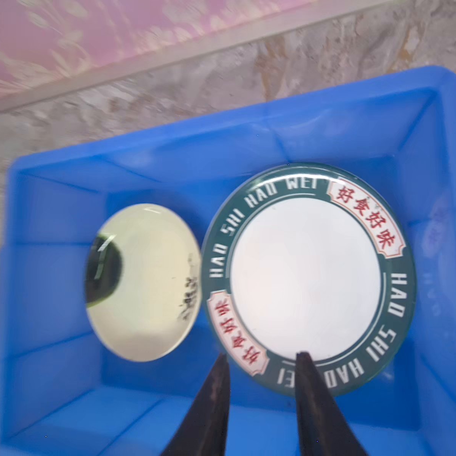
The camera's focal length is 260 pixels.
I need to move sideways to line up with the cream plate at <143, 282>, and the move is 0.128 meters left.
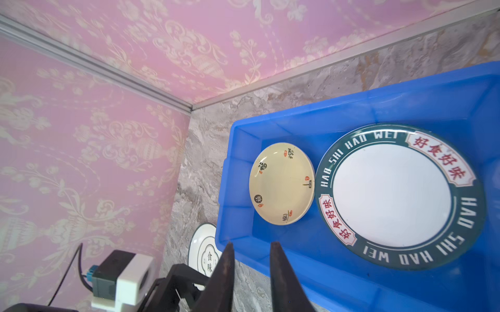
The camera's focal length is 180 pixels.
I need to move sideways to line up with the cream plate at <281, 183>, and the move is 0.066 meters right.
